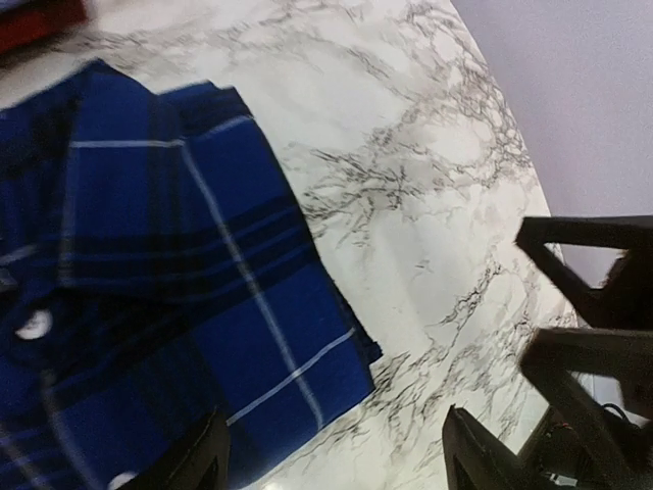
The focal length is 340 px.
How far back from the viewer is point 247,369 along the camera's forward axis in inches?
5.74

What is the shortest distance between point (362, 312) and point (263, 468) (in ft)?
0.380

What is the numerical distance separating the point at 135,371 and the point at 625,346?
0.162 meters

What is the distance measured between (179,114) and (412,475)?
293 millimetres

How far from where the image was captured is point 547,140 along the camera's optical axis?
38.1 cm

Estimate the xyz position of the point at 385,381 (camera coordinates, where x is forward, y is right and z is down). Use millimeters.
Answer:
(226, 36, 90)

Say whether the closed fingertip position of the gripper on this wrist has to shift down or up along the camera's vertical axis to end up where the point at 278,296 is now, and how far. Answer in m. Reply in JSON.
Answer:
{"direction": "up", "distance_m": 0.032}

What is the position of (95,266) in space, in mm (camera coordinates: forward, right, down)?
(108, -89, 6)

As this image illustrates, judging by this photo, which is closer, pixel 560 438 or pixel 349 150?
pixel 349 150

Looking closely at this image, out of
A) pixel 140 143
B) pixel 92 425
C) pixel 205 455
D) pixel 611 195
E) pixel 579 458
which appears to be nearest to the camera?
pixel 205 455

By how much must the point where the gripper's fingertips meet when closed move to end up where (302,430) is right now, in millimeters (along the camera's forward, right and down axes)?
(66, -16, 37)

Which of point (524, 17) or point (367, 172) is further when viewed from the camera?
point (524, 17)

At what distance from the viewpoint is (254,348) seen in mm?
151

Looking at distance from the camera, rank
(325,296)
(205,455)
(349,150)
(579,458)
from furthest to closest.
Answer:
1. (579,458)
2. (349,150)
3. (325,296)
4. (205,455)

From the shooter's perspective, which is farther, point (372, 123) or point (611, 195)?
point (611, 195)

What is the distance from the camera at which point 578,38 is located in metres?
0.294

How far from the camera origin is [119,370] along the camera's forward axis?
0.108m

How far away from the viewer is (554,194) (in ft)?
1.317

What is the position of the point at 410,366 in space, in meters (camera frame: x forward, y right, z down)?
(0.238, 0.057, 0.084)

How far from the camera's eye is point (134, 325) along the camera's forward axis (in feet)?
0.383

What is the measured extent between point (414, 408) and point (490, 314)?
11.7 centimetres

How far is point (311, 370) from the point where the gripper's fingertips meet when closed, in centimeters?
7.4

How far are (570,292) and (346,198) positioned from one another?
14.9 centimetres

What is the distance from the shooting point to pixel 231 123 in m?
0.158

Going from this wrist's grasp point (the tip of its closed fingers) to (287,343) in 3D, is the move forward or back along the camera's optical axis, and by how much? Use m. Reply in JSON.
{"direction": "forward", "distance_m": 0.067}

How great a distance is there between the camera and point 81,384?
0.316 ft

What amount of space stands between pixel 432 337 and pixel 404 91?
205mm
